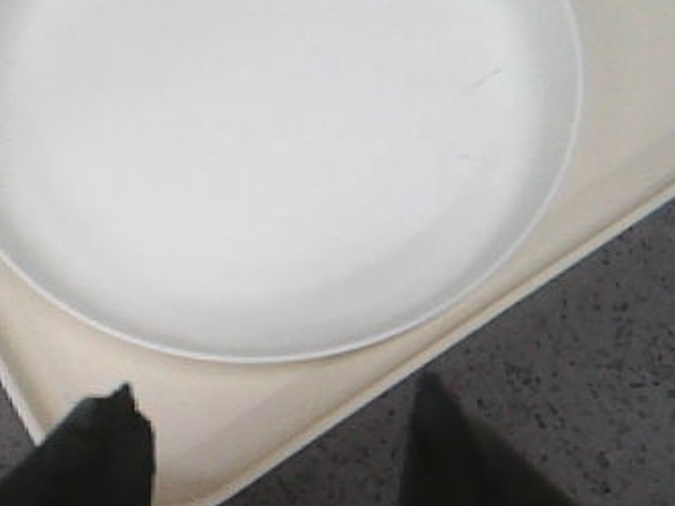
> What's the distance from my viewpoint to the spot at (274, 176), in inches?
11.4 in
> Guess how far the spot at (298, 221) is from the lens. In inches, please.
11.2 in
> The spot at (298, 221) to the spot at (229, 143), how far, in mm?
33 mm
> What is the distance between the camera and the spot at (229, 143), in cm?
29.4 cm
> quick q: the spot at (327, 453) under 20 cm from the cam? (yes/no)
no
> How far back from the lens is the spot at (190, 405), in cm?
26.4 cm
